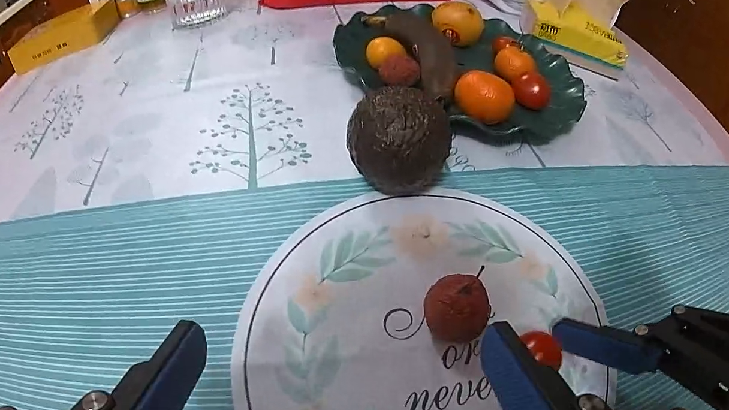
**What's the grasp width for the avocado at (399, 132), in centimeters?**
about 5.7 centimetres

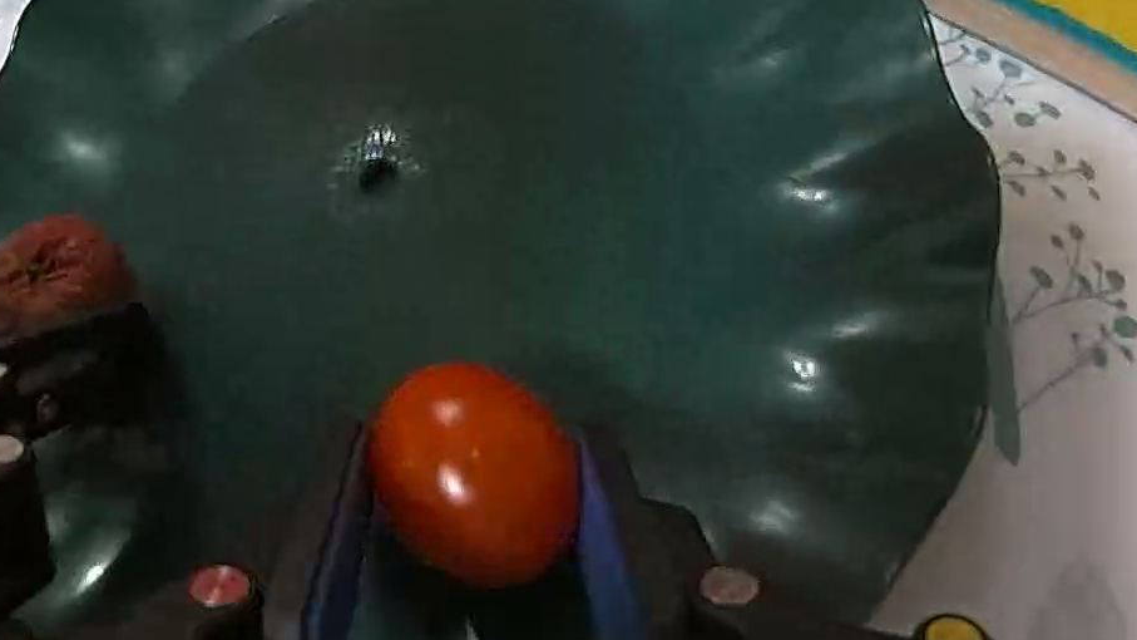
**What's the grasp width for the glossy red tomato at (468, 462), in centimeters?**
about 3.6 centimetres

